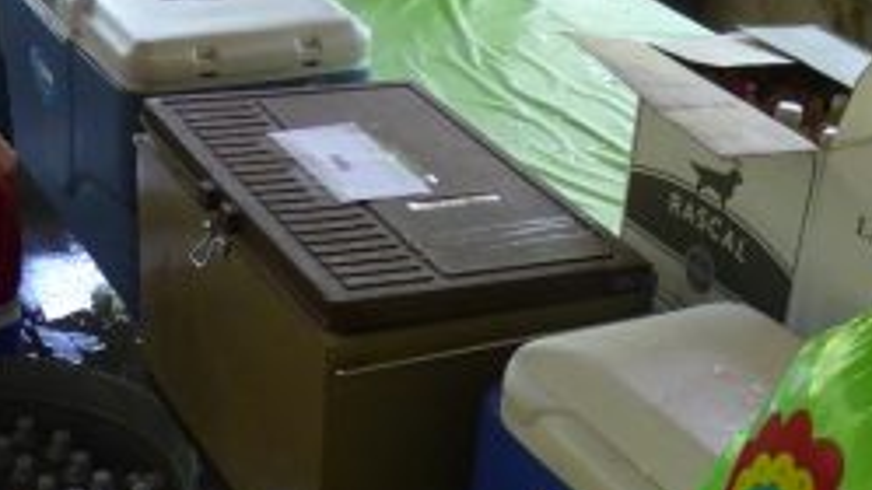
closer: the cooler lid near [390, 204] or the blue and white cooler near [141, 43] ... The cooler lid
